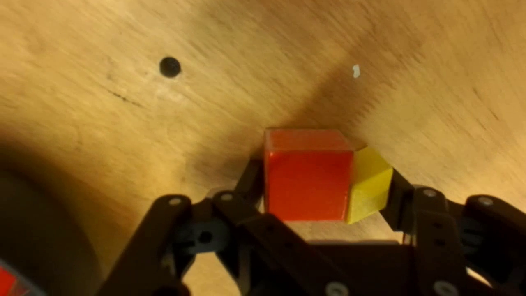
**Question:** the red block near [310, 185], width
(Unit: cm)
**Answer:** Approx. 3.7 cm.

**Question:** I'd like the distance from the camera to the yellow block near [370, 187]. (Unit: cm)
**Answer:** Approx. 13.7 cm.

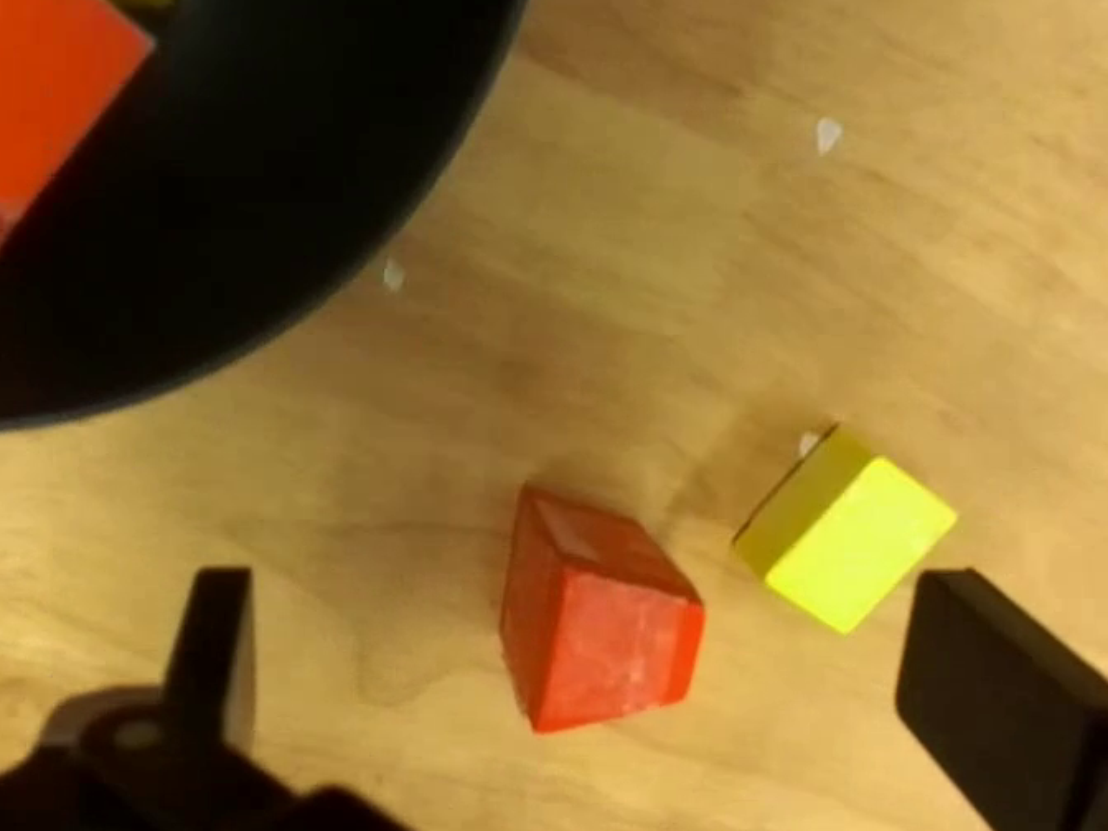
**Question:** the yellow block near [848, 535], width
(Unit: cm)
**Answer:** Approx. 3.4 cm.

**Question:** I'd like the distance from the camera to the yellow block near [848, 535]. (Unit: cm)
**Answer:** Approx. 26.5 cm.

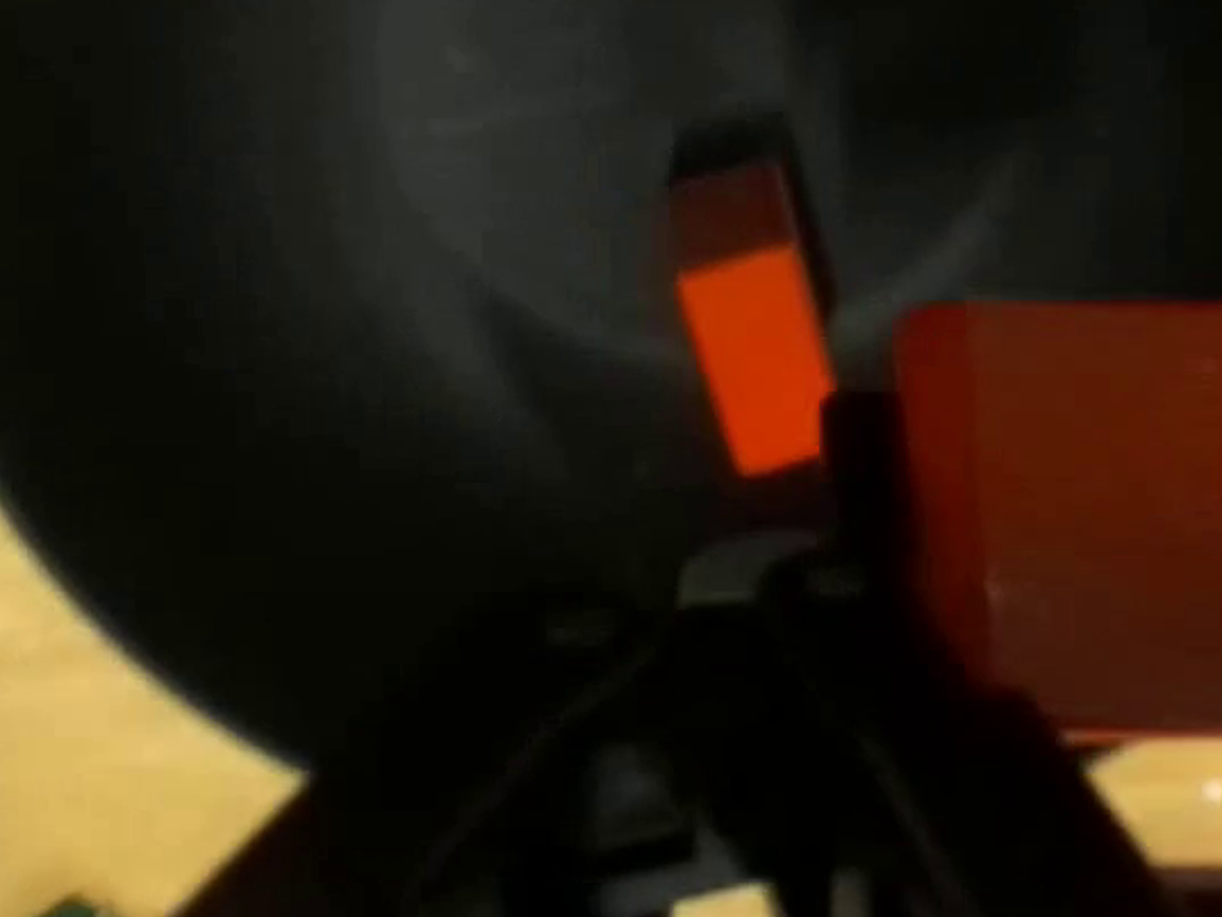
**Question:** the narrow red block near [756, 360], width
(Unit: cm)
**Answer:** Approx. 1.7 cm.

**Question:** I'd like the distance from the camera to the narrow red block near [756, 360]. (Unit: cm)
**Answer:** Approx. 22.1 cm.

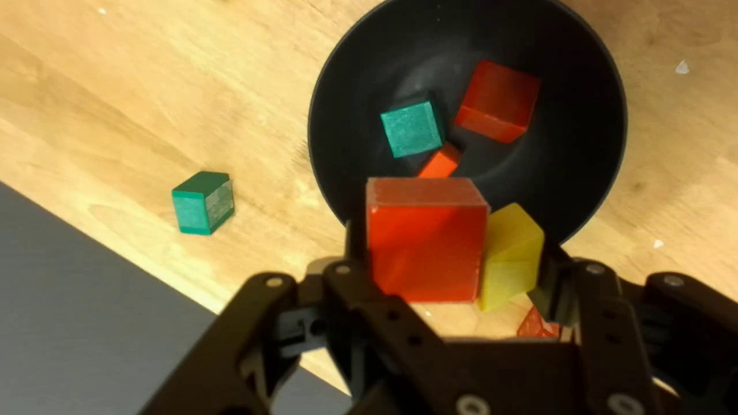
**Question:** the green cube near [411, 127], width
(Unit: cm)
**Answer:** Approx. 3.7 cm.

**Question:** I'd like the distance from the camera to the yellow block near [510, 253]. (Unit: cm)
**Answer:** Approx. 13.0 cm.

